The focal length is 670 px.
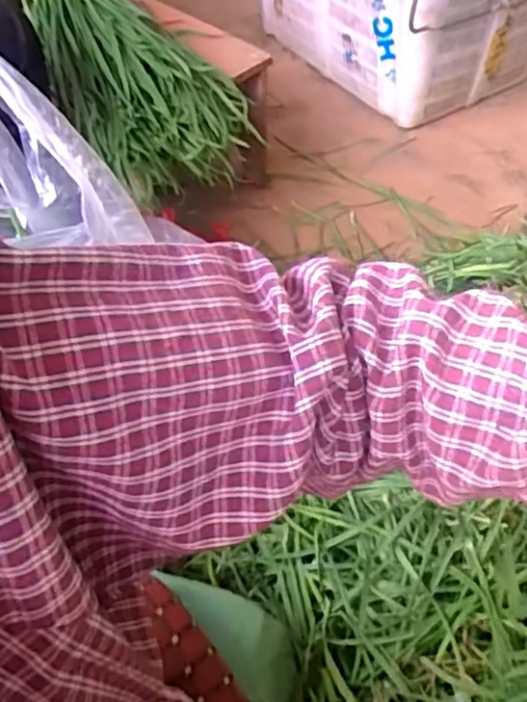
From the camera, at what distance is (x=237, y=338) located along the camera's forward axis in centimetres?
27.5

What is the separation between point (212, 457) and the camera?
28.5 centimetres

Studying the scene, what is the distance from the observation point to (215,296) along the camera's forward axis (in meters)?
0.279

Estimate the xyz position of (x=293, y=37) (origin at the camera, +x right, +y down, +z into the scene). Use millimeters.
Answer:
(75, -776, 1626)

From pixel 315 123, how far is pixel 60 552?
1.458 meters

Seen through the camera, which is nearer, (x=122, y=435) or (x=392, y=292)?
(x=122, y=435)

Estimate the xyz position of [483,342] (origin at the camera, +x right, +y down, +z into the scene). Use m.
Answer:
(0.091, -0.004, 0.271)

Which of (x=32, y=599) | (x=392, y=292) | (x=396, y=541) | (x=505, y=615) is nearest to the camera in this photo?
(x=32, y=599)

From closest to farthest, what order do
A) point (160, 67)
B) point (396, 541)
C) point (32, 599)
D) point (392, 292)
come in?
point (32, 599)
point (392, 292)
point (396, 541)
point (160, 67)

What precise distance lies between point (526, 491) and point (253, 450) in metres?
0.115

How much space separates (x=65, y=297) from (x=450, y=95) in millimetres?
1392

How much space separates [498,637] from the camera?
0.663 m

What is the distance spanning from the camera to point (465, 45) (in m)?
1.317

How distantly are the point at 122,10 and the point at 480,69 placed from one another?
74.5cm

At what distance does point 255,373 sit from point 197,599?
440 mm

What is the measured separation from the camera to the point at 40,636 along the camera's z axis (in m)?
0.245

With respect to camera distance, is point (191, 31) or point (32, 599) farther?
point (191, 31)

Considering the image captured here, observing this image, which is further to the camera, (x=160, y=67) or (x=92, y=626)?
(x=160, y=67)

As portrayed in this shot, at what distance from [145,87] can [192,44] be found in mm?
244

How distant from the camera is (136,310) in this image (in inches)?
9.99

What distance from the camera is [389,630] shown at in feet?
2.291

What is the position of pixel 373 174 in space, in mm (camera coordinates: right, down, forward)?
(232, -372, 1384)

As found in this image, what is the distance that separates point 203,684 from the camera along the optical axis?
0.552 metres
